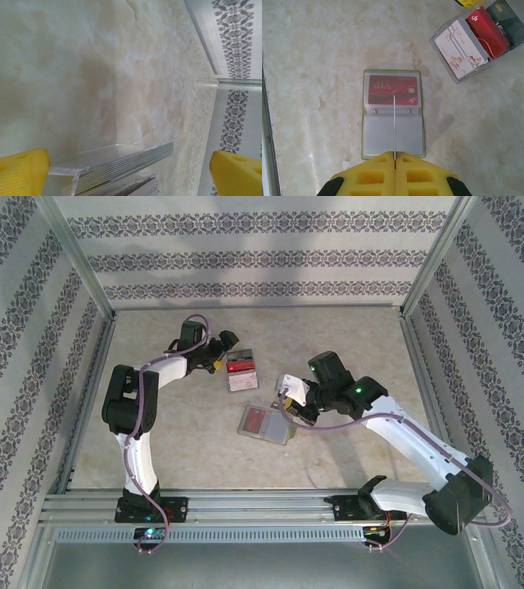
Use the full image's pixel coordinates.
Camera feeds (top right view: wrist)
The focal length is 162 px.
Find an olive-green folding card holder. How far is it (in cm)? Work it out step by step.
Position in the image: (380, 139)
Edge pixels: (362, 114), (423, 114)
Size in the image = 423 - 362 = 61 px
True size ≈ 10.4 cm
Depth = focal length · true size / size in the image = 162 · 10.4 / 61 = 27.6 cm
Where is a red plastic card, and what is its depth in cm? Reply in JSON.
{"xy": [385, 88], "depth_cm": 28.3}
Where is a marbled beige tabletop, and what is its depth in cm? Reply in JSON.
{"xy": [315, 81], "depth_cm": 28.7}
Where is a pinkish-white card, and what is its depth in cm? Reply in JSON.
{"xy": [460, 51], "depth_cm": 28.6}
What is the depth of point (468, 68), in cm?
28.1
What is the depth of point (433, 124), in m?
0.29
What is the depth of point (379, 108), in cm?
27.3
